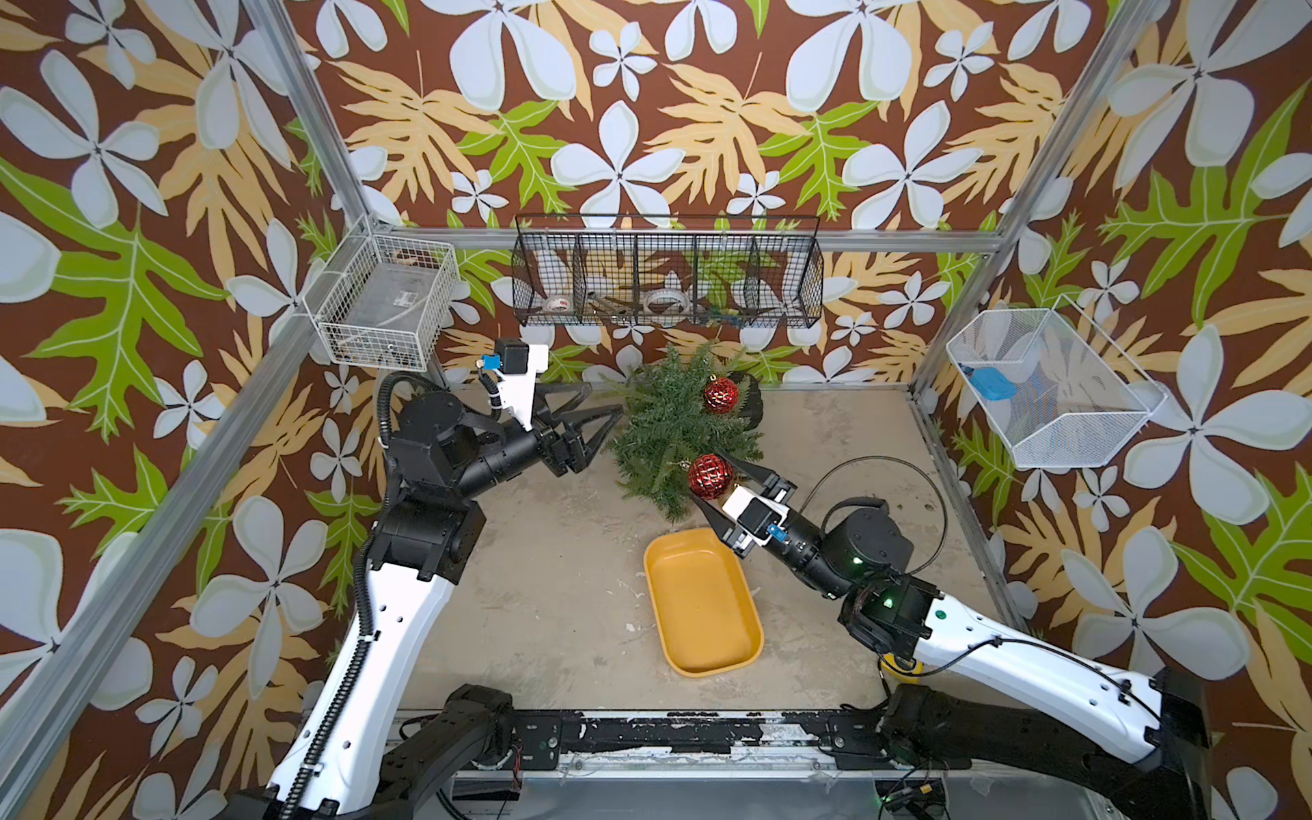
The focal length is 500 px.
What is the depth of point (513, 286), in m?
0.886
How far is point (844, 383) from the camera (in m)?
1.269
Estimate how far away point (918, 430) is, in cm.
116.2
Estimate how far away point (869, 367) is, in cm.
123.3
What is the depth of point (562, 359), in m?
1.206
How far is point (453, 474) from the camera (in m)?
0.472
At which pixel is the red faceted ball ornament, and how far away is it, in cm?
(721, 395), 72.5 cm
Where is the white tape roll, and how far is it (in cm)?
(662, 298), 100.5 cm
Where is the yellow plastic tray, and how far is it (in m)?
(688, 573), 0.916 m
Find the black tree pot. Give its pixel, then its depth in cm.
(754, 408), 111.0 cm
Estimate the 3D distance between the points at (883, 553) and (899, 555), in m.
0.019
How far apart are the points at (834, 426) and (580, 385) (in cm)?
75.1
